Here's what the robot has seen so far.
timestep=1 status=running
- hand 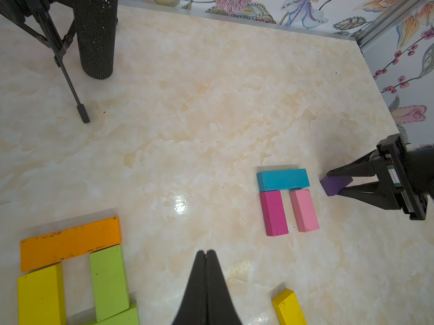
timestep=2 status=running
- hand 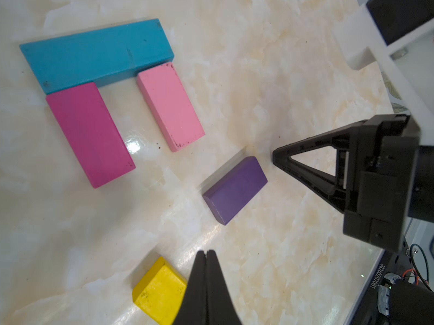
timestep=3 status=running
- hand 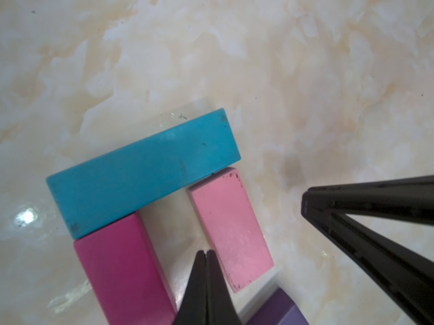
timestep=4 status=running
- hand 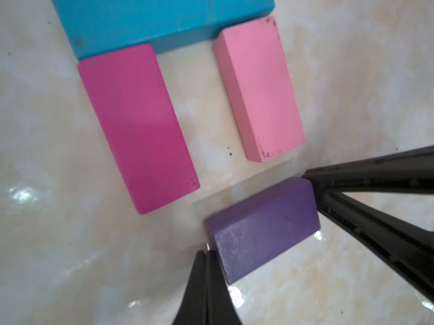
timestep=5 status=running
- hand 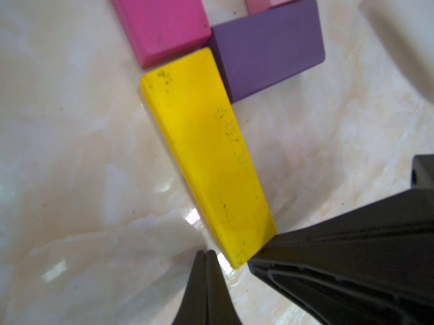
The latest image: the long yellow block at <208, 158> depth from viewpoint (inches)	3.0
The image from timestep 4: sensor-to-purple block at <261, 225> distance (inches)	3.5
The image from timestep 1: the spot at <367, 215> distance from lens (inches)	14.3
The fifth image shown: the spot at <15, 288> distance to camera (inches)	2.6
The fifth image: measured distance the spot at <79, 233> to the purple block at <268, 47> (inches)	4.4
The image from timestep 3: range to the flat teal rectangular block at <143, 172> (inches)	3.5
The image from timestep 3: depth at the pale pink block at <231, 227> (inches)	4.0
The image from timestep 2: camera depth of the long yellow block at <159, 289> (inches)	5.1
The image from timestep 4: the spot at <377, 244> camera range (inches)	3.7
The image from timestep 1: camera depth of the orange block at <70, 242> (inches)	7.1
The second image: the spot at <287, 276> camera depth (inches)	8.3
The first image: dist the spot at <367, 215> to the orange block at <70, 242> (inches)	18.7
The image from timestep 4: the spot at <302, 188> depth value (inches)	3.8
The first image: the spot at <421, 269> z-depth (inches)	14.8
